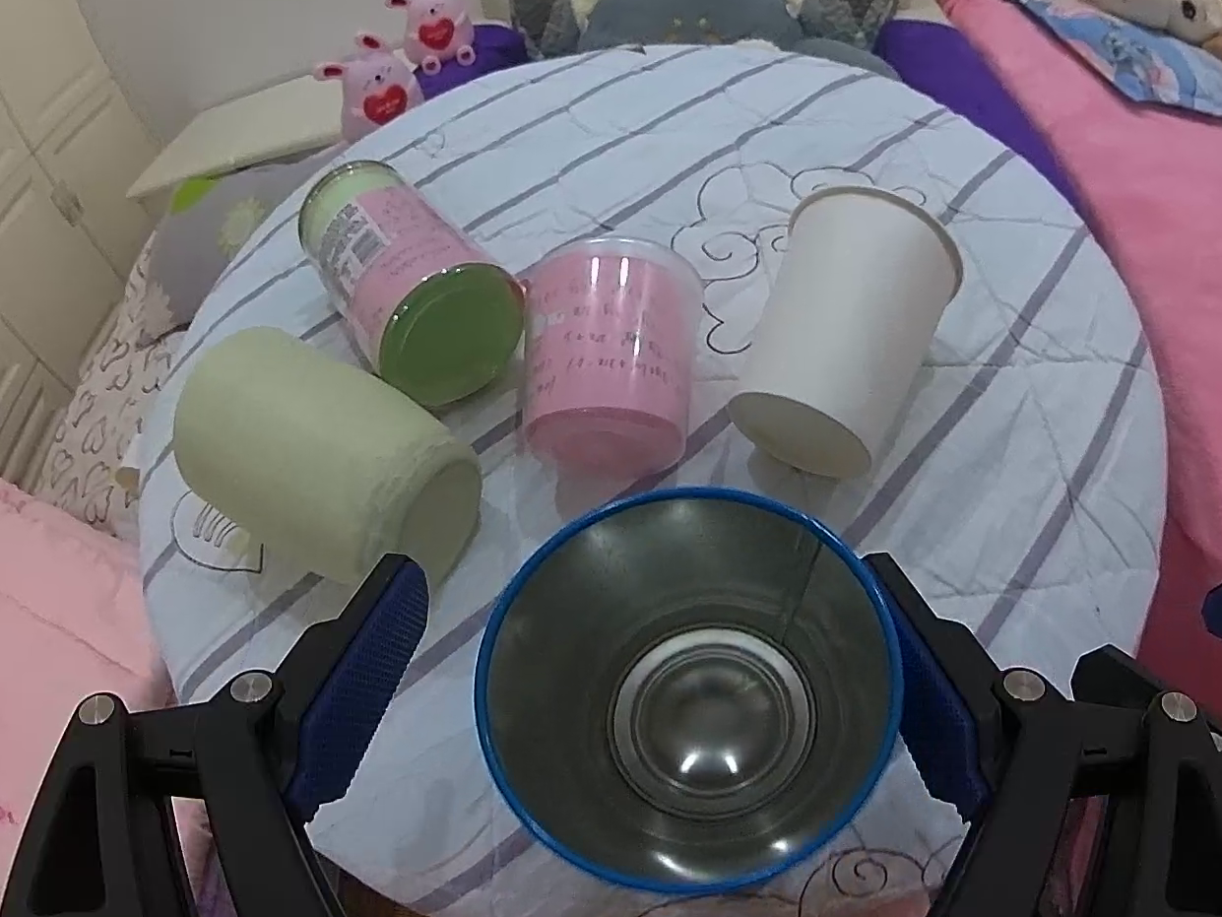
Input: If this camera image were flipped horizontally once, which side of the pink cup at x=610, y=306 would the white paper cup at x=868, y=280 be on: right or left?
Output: left
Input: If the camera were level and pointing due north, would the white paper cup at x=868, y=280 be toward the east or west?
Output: east
